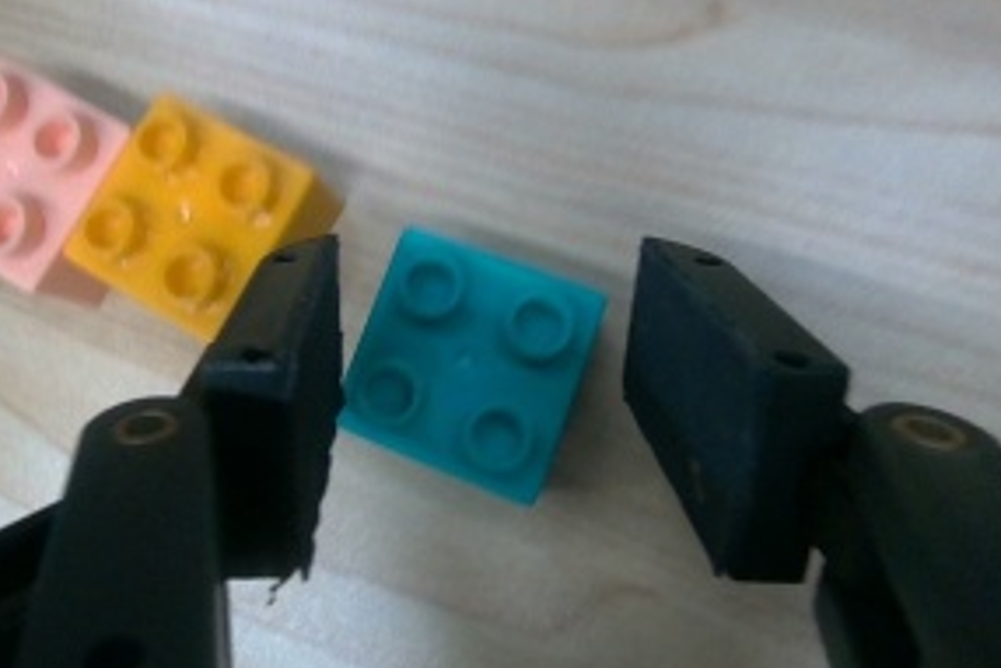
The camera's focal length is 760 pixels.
False or true: from the camera, it is false that the small teal plastic block at x=474, y=365 is right of the yellow plastic block at x=197, y=218? Answer: false
After rotating the frame by 180°, which direction from the yellow plastic block at x=197, y=218, left or right, would you look to find the small teal plastic block at x=474, y=365? Answer: left
A caption banner slides in from one edge of the photo. From which edge, top or bottom, must it come to cover the small teal plastic block at x=474, y=365 before the yellow plastic block at x=197, y=218? Answer: bottom
